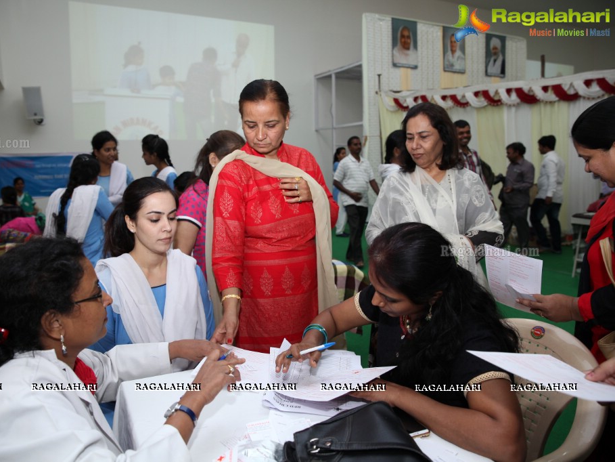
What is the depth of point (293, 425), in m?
1.110
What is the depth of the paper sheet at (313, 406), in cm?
118.3
